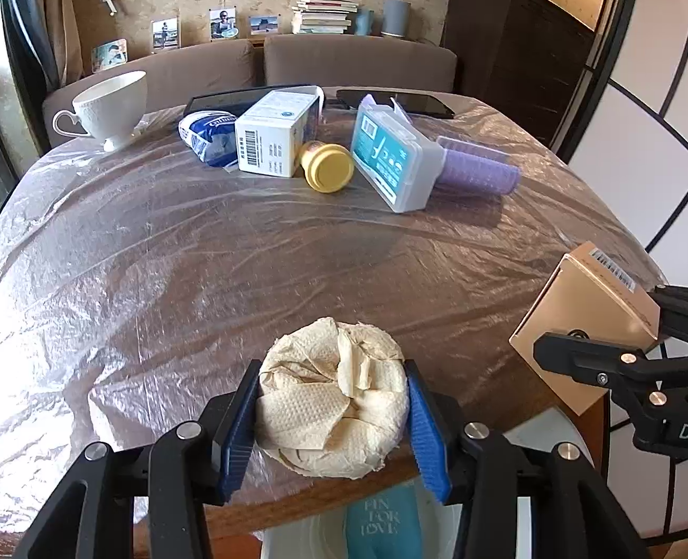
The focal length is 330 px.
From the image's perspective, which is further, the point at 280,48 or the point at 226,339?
the point at 280,48

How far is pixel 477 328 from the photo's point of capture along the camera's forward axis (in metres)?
0.169

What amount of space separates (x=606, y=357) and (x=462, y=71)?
175.4 cm

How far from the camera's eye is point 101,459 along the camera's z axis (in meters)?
0.055

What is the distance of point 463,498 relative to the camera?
6.1cm

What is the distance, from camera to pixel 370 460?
0.085 metres

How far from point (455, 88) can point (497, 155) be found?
1.563 metres

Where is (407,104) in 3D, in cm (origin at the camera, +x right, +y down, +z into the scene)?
(7.8, -21.2, 34.8)

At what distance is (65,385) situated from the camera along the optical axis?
4.57 inches

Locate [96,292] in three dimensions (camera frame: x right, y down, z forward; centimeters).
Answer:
(-14.8, 0.6, 15.4)

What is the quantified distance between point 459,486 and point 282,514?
0.265 ft

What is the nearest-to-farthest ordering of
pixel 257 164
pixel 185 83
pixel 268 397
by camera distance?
pixel 268 397, pixel 257 164, pixel 185 83

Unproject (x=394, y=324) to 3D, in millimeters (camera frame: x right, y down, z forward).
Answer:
(26, 23, 166)

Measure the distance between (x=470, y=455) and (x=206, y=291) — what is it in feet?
0.485

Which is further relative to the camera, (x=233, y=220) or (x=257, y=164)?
(x=257, y=164)

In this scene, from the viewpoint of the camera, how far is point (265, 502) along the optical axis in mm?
105

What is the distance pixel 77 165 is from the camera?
0.240m

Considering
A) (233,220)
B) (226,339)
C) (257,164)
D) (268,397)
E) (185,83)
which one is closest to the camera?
(268,397)

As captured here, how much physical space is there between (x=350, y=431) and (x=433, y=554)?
1.220 ft

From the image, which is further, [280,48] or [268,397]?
[280,48]

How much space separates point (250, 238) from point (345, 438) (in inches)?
5.50

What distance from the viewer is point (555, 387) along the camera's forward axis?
128 millimetres

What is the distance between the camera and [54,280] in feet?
0.505
